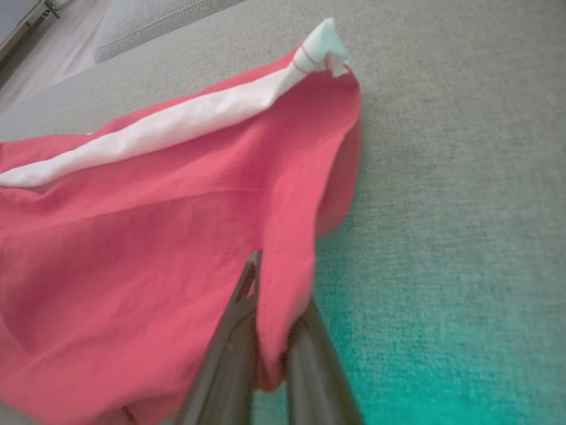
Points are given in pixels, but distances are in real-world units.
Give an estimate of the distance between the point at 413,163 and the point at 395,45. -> 8.0 cm.
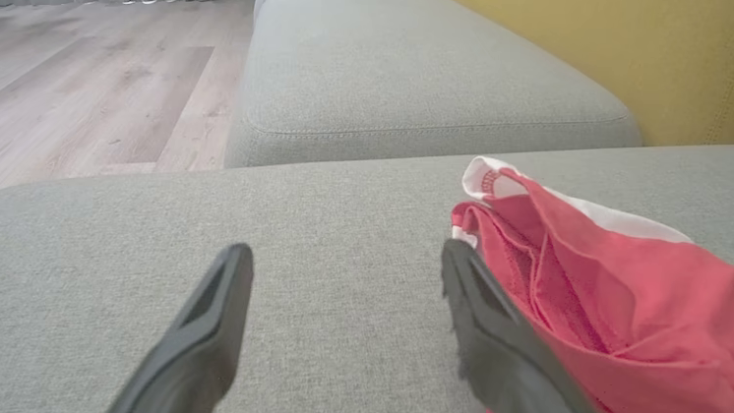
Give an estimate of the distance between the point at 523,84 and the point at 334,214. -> 44.9 cm.
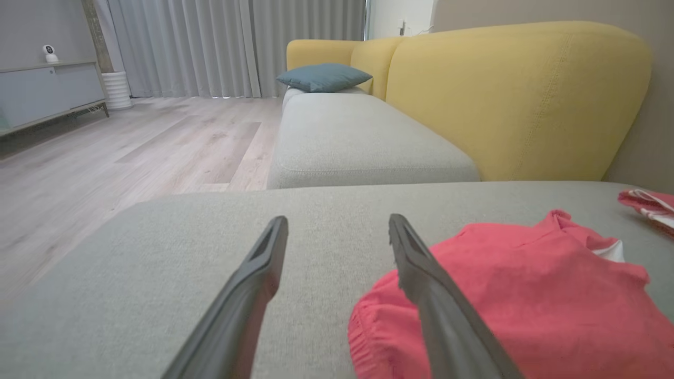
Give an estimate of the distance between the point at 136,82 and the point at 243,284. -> 433.8 cm.
